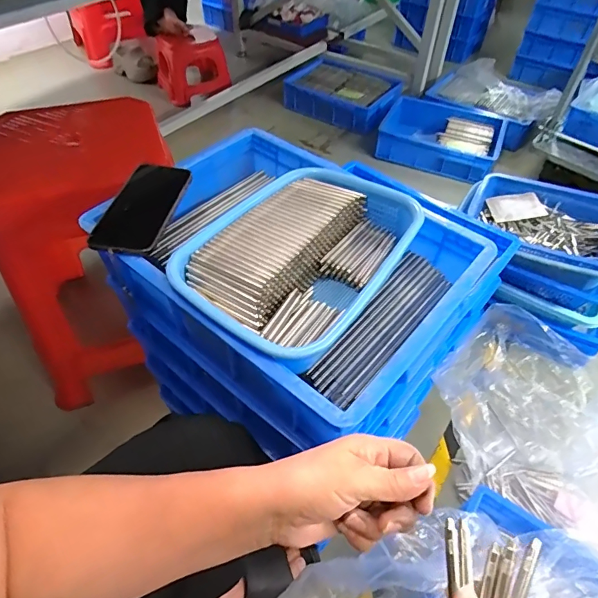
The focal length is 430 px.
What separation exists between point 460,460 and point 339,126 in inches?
52.67

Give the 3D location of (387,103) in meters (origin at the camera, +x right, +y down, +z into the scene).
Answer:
(0.340, -0.751, 1.671)

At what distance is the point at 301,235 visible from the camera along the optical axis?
1.715 ft

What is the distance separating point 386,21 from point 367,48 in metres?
0.239

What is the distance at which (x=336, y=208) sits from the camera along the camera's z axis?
55.5cm

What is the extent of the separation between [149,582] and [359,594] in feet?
1.676

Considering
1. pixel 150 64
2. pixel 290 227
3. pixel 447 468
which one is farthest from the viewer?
pixel 150 64

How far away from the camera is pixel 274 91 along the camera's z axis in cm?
197.0

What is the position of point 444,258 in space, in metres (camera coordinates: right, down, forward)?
(0.187, -0.051, 0.556)

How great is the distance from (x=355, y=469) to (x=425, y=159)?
4.549 feet

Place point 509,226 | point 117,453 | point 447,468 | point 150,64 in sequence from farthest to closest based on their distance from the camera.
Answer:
point 150,64 > point 509,226 > point 447,468 > point 117,453

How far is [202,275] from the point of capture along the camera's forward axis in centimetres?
47.5

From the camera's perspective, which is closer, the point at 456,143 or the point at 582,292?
the point at 582,292

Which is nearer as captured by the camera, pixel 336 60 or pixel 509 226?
pixel 509 226

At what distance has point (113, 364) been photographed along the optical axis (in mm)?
834

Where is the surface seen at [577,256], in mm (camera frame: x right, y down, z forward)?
(567, -87, 885)

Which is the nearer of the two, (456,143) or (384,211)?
(384,211)

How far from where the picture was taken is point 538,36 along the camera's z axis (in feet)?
6.232

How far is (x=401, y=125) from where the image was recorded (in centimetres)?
167.0

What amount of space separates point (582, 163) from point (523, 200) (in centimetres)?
53.4

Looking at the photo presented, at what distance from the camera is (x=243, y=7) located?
83.61 inches

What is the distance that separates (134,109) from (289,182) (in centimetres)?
40.6

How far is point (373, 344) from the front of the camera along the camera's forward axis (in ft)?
1.594
